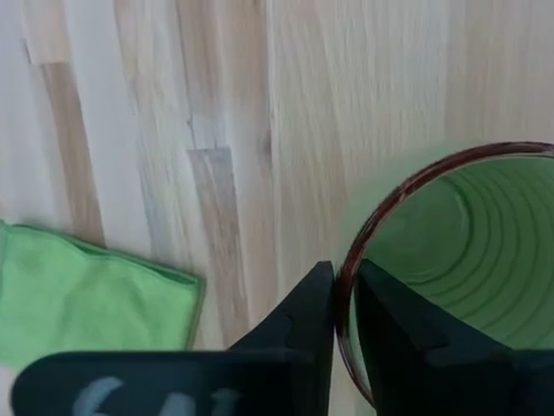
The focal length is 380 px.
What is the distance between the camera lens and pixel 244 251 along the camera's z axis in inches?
14.21

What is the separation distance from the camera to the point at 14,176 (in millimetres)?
370

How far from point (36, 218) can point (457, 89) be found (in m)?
0.382

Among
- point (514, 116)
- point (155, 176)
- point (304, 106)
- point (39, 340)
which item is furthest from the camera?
point (39, 340)

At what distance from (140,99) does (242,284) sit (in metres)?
0.194

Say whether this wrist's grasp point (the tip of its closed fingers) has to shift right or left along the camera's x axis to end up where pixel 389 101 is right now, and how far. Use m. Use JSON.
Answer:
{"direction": "right", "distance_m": 0.037}

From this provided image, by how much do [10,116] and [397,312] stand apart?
405 millimetres

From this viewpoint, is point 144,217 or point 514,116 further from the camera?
point 144,217

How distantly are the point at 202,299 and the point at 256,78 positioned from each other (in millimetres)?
214

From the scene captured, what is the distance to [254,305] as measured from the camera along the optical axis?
0.370 metres

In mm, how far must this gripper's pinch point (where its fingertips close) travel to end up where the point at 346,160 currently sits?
95

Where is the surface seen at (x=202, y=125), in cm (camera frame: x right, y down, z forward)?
(-6.6, -7.4, 34.3)

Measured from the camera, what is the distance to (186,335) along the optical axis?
366 mm

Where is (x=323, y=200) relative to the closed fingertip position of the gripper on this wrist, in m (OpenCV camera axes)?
(0.024, -0.027, 0.236)

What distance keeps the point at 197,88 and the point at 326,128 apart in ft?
0.389

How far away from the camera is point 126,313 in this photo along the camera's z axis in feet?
1.211

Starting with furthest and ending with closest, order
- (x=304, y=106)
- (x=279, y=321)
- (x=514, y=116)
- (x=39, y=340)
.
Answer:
1. (x=39, y=340)
2. (x=304, y=106)
3. (x=514, y=116)
4. (x=279, y=321)

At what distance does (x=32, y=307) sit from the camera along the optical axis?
1.241ft

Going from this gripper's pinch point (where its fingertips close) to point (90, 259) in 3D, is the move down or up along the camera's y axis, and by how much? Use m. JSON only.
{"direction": "down", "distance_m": 0.028}

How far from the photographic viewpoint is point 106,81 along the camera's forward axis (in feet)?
1.130

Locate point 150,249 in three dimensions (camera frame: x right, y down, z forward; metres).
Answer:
(-0.121, 0.040, 0.370)

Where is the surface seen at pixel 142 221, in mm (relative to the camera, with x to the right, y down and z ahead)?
(-127, 13, 365)

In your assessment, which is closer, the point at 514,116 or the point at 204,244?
the point at 514,116

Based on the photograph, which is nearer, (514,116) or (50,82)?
(514,116)

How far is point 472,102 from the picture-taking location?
179 millimetres

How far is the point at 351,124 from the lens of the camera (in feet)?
0.613
